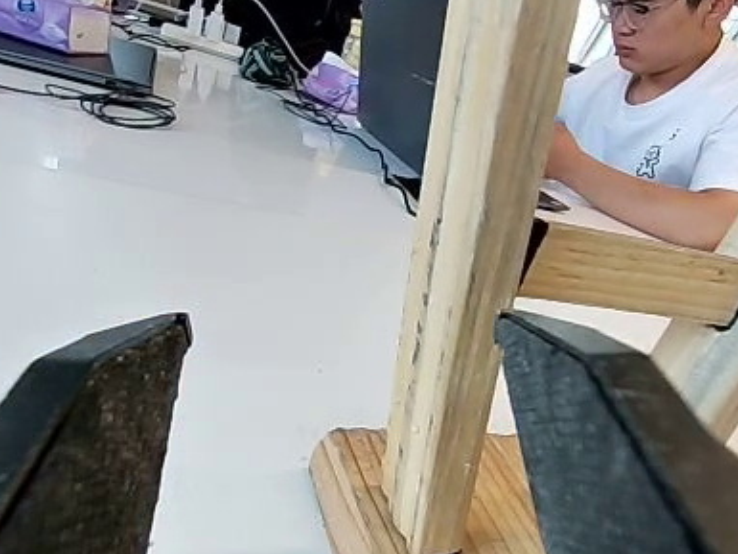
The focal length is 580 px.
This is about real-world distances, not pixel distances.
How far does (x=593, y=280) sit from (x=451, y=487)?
0.264ft

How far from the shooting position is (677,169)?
3.474ft

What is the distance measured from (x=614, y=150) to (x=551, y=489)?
1192 mm

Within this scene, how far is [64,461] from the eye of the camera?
59 mm

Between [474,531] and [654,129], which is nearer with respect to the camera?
[474,531]

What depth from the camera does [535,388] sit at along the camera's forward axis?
0.087 m

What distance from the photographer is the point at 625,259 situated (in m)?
0.195

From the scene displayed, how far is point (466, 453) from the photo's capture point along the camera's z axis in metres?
0.181

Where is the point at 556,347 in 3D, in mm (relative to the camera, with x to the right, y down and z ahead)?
(25, 10, 81)

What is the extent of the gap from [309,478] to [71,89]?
0.616m

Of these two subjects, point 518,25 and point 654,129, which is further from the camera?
point 654,129

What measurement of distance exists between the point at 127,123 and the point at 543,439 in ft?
2.094

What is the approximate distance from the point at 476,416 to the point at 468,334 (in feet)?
0.096

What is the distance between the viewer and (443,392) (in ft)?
0.562

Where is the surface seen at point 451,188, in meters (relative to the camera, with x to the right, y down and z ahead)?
(0.022, -0.023, 0.158)

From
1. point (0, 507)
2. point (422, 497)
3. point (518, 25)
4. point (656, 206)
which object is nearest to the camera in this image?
point (0, 507)

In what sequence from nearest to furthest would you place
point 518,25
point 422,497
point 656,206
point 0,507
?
point 0,507 → point 518,25 → point 422,497 → point 656,206

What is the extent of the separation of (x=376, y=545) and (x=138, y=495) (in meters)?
0.134

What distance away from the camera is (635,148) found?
3.646ft

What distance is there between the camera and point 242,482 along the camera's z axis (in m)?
0.234

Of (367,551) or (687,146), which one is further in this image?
(687,146)

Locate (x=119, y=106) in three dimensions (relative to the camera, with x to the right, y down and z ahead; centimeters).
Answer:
(-29.6, -20.2, 67.5)

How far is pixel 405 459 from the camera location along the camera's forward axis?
0.627 ft
